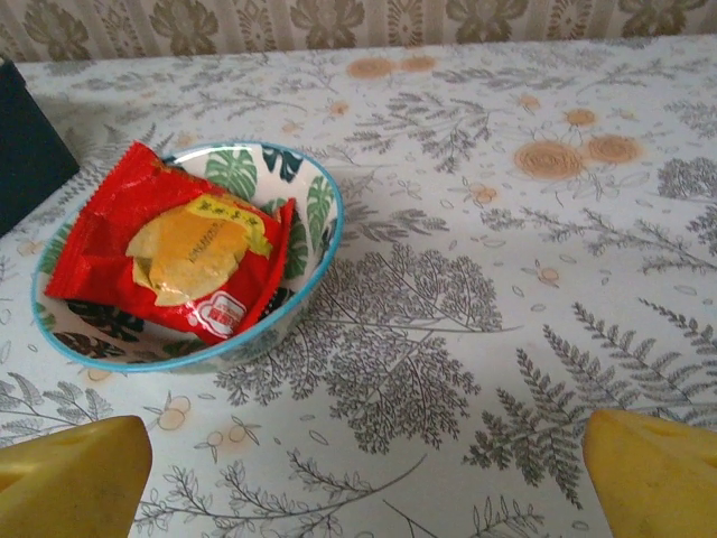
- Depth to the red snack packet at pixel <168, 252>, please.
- Relative to the camera, the red snack packet at pixel <168, 252> sits at a depth of 18.0 cm.
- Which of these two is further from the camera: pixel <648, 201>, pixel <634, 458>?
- Measured from the camera, the farther of pixel <648, 201> and pixel <634, 458> is pixel <648, 201>.
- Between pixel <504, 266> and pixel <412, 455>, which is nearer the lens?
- Between pixel <412, 455> and pixel <504, 266>, the one closer to the camera is pixel <412, 455>.
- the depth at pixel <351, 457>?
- Pixel <351, 457> appears at a camera distance of 16.4 cm.
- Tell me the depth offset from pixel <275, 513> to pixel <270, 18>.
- Taking pixel <275, 513> as the reference, pixel <270, 18> is farther away by 25.2 cm.
